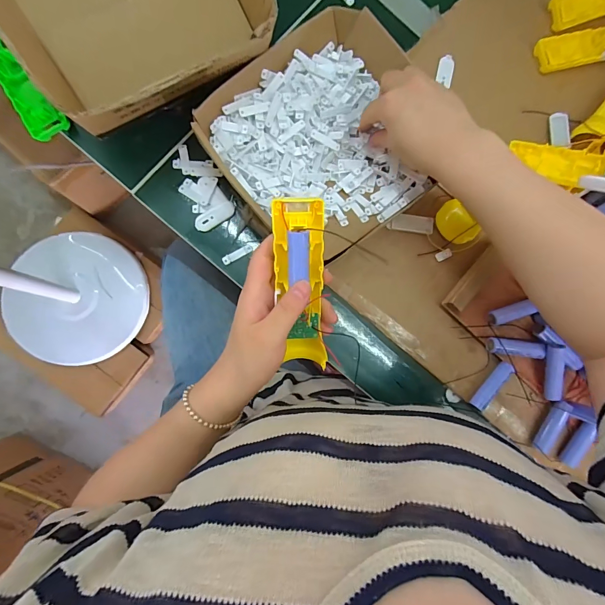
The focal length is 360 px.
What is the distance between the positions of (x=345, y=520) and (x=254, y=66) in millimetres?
428

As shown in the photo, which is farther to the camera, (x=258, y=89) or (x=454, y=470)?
(x=258, y=89)

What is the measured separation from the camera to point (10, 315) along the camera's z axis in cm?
95.0

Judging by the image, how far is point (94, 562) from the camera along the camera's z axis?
0.211 m

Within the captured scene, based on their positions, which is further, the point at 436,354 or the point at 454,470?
the point at 436,354

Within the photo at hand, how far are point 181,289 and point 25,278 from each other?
0.478 metres

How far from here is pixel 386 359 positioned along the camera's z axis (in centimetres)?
43.4

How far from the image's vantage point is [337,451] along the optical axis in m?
0.241

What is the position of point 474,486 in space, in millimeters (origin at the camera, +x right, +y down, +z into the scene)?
(101, 108, 208)

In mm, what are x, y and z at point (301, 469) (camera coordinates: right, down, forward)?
(-1, 107, 227)

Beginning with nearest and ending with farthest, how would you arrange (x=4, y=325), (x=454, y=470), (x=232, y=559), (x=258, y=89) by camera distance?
(x=232, y=559), (x=454, y=470), (x=258, y=89), (x=4, y=325)

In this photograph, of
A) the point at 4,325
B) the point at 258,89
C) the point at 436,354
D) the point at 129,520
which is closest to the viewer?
the point at 129,520

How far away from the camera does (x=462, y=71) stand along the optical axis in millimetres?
462

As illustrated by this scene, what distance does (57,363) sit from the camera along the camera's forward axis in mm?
993

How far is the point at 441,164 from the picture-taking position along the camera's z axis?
319 mm

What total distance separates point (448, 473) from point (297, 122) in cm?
37.0

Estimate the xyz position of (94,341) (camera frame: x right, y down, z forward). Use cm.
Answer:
(-57.2, 10.6, 99.1)

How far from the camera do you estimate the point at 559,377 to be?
41.0 centimetres

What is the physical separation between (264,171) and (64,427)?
1.066 m

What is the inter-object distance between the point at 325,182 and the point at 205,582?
15.06 inches

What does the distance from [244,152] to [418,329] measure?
289 mm

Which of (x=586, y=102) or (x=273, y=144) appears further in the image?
(x=586, y=102)

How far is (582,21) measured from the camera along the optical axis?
47.3cm
